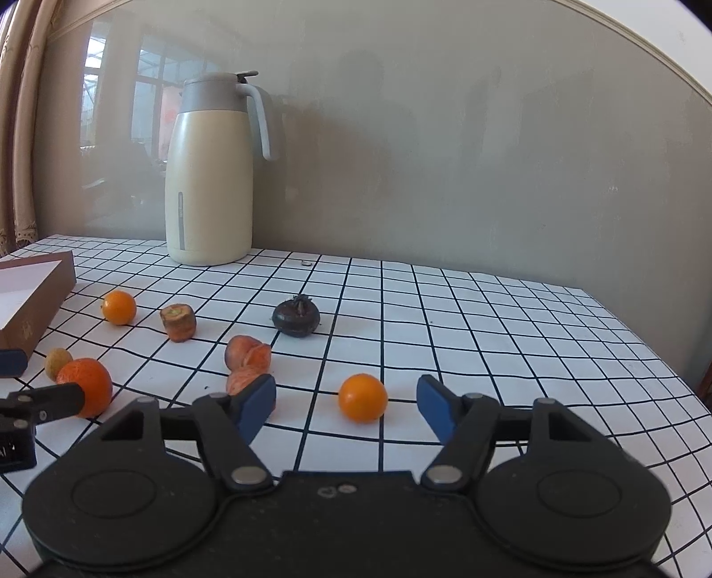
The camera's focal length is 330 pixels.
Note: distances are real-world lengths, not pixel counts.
The distance from pixel x=292, y=517 to pixel x=390, y=347 is 25.5 cm.
Pixel x=292, y=517 appears at a camera distance of 4.6 cm.
In the comparison between pixel x=204, y=561 and pixel x=608, y=344, the closer to the camera is pixel x=204, y=561.
From where the picture was taken, pixel x=111, y=349 is about 23.9 cm away.
